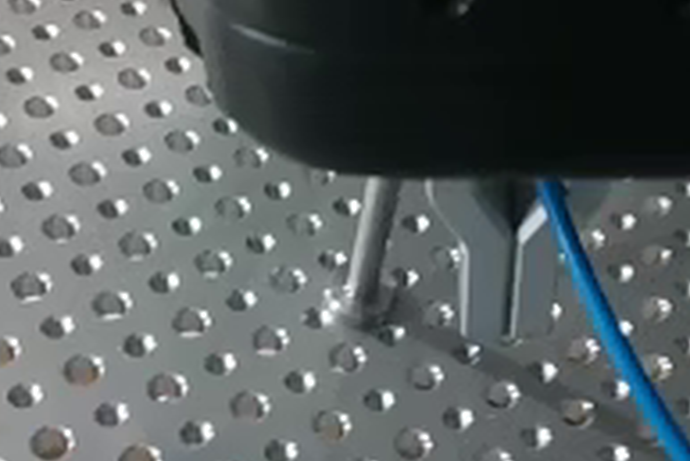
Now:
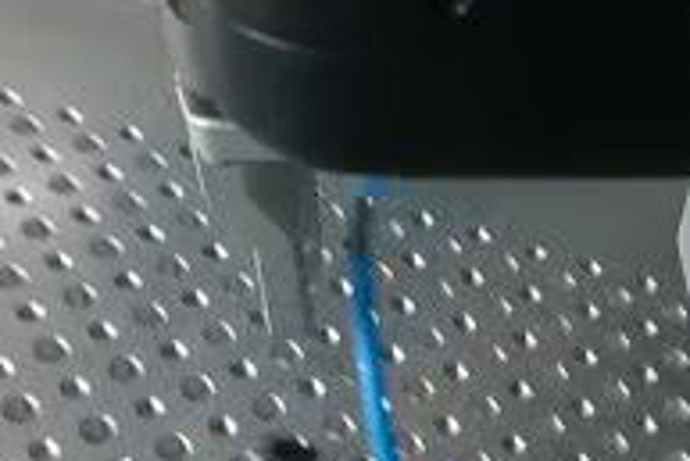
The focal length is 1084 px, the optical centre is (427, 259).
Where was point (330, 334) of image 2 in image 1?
out of view
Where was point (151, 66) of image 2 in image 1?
out of view
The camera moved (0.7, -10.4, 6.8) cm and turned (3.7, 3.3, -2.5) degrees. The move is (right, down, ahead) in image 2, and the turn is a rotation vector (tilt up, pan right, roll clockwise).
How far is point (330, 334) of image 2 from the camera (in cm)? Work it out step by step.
Same point in image 1: out of view, so can't triangulate
Depth ≈ 32.2 cm
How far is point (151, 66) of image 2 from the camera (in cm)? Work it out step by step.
Same point in image 1: out of view, so can't triangulate
Depth ≈ 37.8 cm
